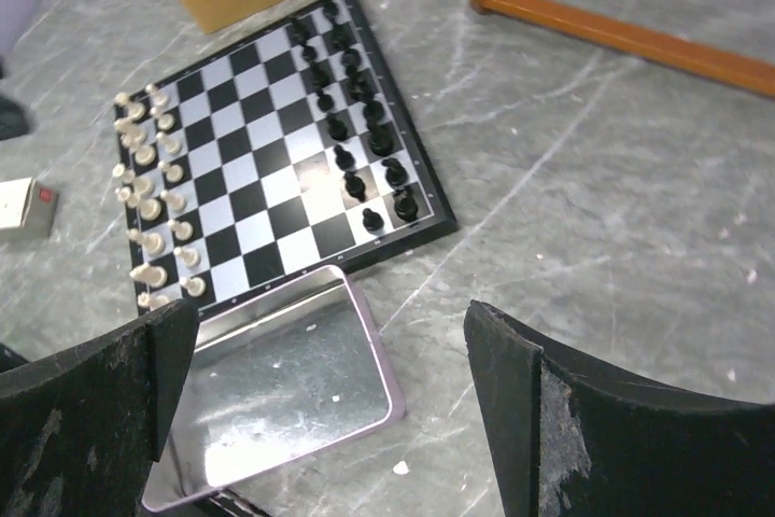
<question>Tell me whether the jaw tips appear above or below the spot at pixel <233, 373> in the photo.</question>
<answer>Above.</answer>
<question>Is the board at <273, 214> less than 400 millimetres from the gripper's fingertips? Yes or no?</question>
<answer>Yes.</answer>
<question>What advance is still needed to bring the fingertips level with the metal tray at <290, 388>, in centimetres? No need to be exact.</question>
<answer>7 centimetres.</answer>
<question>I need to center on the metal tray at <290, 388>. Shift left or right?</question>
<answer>Left.</answer>
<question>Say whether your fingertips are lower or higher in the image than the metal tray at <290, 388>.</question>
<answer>Higher.</answer>
